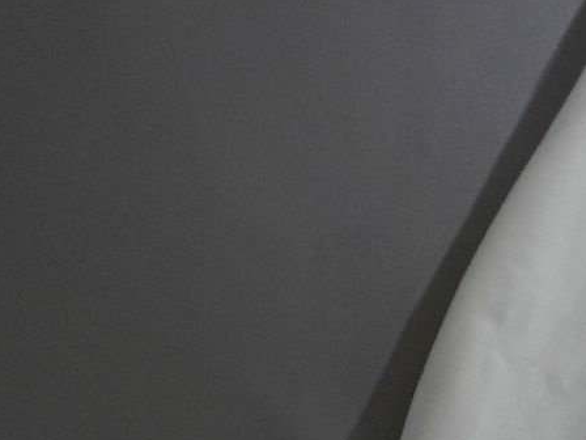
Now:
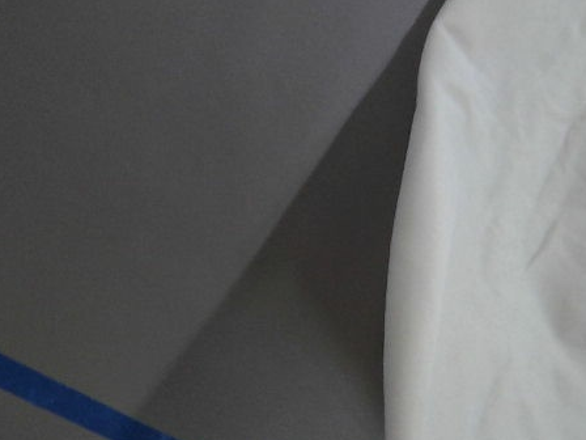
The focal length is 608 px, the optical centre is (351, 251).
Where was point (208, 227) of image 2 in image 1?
[327, 326]
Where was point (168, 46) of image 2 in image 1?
[281, 92]
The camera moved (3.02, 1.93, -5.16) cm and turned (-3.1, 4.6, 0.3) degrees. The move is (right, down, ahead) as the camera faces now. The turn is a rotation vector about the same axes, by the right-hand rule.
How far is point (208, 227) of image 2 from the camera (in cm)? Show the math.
Match in image 1: (327, 326)
Lens distortion: small
With the camera's turn undone = (327, 326) rotated by (3.1, -4.6, -0.3) degrees = (278, 293)
Parallax in x = 278 - 208 = 70 px
Pixels from centre = 278 - 351 = -73 px
Depth = (focal length * move right - pixels from centre * move ahead) / parallax = (608 * 3.02 - (-73) * (-5.16)) / 70 = (1836.16 - 376.68) / 70 = 1459.48 / 70 = 20.8 cm
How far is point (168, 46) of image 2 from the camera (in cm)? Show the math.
Match in image 1: (281, 92)
Lens distortion: small
With the camera's turn undone = (281, 92) rotated by (3.1, -4.6, -0.3) degrees = (228, 55)
Parallax in x = 228 - 168 = 60 px
Pixels from centre = 228 - 351 = -123 px
Depth = (focal length * move right - pixels from centre * move ahead) / parallax = (608 * 3.02 - (-123) * (-5.16)) / 60 = (1836.16 - 634.68) / 60 = 1201.48 / 60 = 20.0 cm
